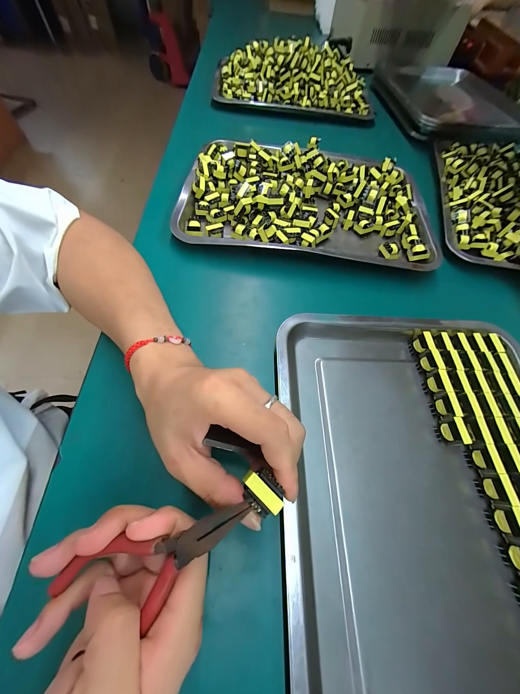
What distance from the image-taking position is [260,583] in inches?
23.25

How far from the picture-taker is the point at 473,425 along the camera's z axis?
0.791 ft

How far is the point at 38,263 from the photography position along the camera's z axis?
0.769ft

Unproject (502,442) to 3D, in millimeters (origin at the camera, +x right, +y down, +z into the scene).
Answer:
(231, 91, 234)

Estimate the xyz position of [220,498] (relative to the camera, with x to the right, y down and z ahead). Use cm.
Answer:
(-2.3, 8.7, 14.2)

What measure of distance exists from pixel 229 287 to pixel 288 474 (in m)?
0.248

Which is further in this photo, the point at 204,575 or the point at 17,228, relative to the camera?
the point at 17,228

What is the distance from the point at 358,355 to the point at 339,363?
0.086ft

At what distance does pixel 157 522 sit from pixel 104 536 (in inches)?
1.16

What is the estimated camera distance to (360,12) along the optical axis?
26.44 inches

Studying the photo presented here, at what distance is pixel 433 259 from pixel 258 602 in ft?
2.552

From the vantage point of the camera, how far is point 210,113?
55.8 cm

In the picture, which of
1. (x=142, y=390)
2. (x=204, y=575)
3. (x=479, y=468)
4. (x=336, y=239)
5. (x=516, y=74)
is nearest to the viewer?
(x=204, y=575)

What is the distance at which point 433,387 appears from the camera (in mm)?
263

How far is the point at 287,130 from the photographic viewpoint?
591 mm

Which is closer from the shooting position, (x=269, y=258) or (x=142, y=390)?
(x=142, y=390)

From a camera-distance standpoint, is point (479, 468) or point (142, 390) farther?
point (479, 468)

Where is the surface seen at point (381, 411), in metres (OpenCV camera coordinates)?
(0.129, 0.069, 0.259)

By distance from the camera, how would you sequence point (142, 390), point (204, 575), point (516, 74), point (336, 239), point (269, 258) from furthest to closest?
point (516, 74)
point (336, 239)
point (269, 258)
point (142, 390)
point (204, 575)

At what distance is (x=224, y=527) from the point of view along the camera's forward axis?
13.3 cm

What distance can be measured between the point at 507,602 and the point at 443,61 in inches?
48.87

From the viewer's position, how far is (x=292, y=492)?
14.1 cm

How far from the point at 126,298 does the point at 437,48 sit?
1.155 metres
